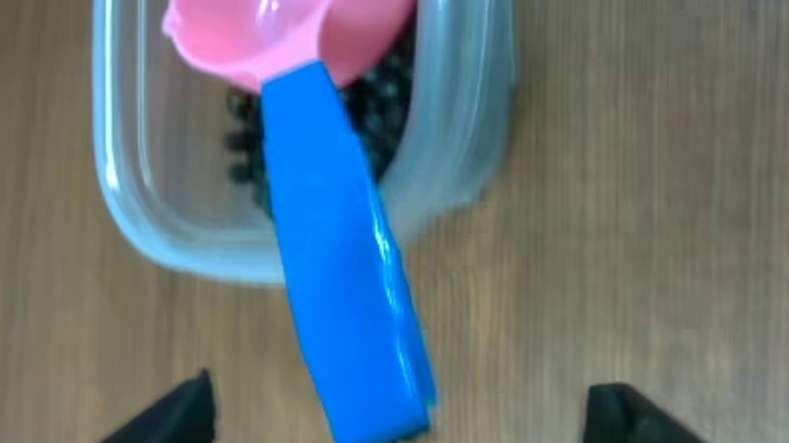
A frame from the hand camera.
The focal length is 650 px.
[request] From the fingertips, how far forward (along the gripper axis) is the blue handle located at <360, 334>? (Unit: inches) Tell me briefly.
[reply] The approach-axis offset between the TCP and the blue handle located at <360, 334> is 0.5 inches.
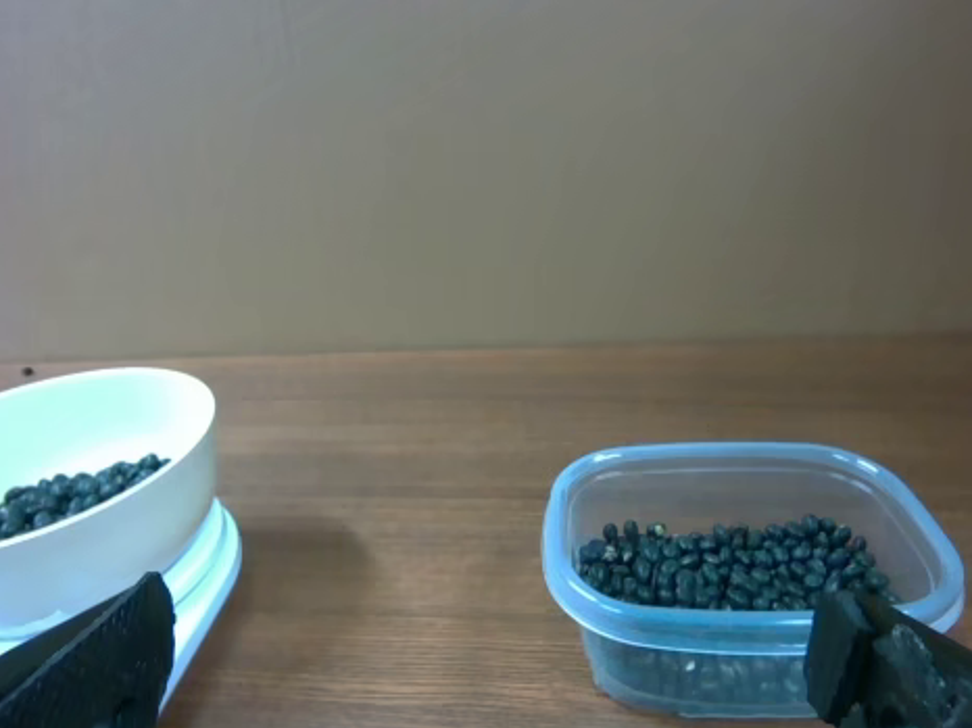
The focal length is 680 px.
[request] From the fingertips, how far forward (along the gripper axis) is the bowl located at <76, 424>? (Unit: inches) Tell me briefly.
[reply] The approach-axis offset between the TCP and the bowl located at <76, 424> is 10.8 inches.
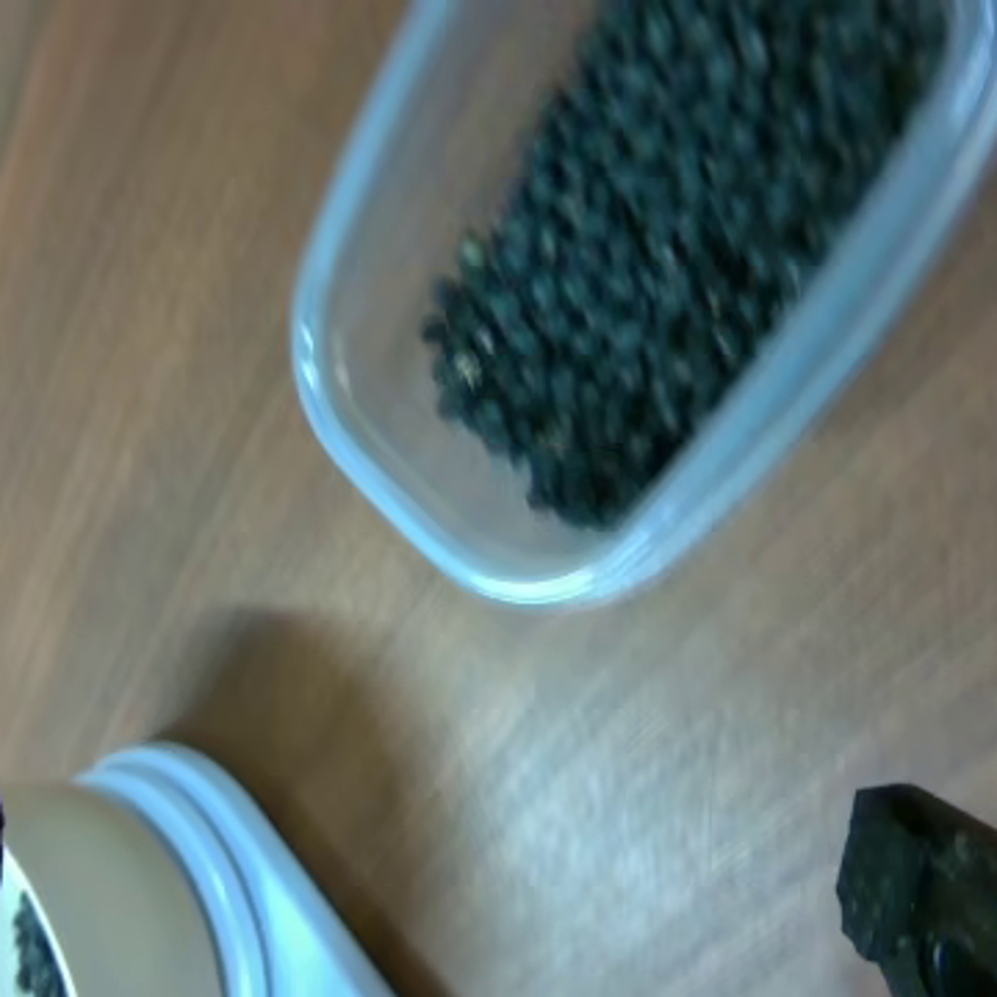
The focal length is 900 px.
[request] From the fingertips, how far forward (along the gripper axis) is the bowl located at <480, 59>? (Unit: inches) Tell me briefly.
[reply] The approach-axis offset between the TCP and the bowl located at <480, 59> is 6.3 inches.
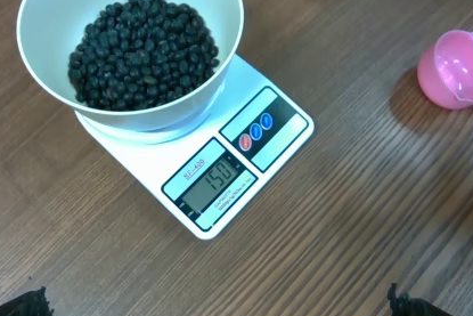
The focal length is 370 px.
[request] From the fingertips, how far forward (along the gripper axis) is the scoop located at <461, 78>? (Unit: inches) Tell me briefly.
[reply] The approach-axis offset between the TCP and the scoop located at <461, 78> is 11.6 inches.
